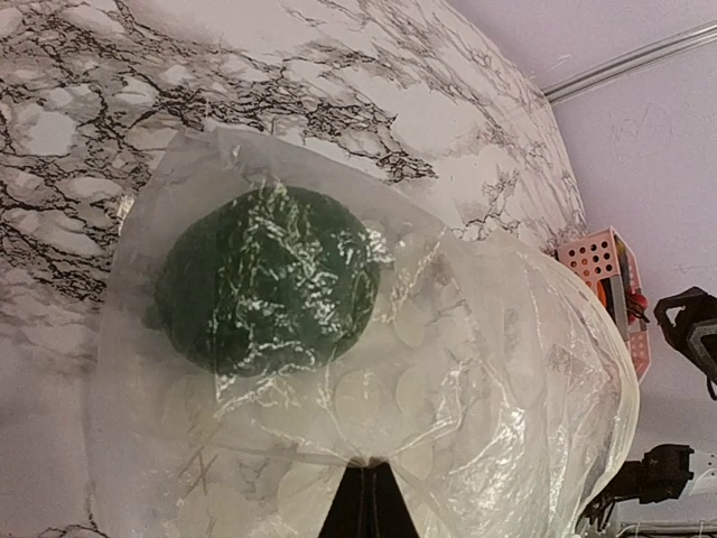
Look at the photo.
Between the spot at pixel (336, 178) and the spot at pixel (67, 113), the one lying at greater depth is the spot at pixel (336, 178).
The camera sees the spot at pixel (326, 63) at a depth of 22.5 cm.
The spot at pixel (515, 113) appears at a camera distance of 48.8 cm.
